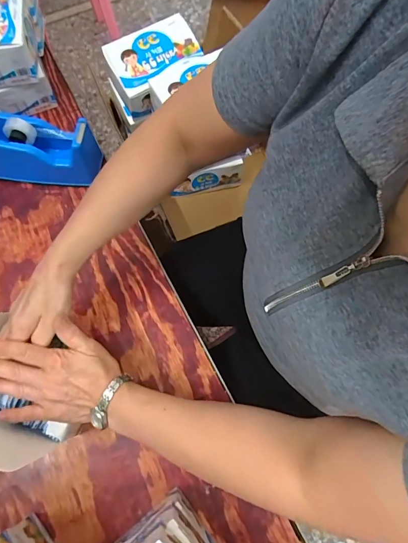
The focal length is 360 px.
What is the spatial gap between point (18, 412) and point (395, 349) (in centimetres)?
37.4

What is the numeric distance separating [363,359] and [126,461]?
1.176 ft

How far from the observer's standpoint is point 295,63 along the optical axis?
24.0 cm

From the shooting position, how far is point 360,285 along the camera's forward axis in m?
0.243

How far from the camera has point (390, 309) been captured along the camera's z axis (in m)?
0.227

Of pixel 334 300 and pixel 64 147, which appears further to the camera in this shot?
pixel 64 147

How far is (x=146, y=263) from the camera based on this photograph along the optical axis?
1.838 feet

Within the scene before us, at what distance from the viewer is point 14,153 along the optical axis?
531 mm

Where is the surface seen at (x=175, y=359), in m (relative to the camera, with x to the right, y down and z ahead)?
(-0.043, 0.122, 0.513)

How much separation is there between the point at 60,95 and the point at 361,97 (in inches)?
25.31

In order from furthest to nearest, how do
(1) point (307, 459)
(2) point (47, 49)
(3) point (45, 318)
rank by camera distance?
(2) point (47, 49) > (3) point (45, 318) > (1) point (307, 459)

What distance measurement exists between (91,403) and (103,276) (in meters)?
0.208

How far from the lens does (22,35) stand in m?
0.538

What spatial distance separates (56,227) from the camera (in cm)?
57.0

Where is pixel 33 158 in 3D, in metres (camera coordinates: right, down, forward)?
(-0.272, -0.181, 0.540)

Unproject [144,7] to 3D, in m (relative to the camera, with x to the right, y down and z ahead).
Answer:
(-0.304, -1.348, 1.743)

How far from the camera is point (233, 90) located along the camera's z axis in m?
0.289

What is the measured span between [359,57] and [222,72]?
0.117 metres

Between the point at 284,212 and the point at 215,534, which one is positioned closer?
the point at 284,212

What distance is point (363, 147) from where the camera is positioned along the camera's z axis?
198mm

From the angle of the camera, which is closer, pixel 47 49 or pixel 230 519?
pixel 230 519

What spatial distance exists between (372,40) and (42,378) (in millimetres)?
408

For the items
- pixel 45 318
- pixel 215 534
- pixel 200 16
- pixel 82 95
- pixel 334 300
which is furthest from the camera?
pixel 200 16
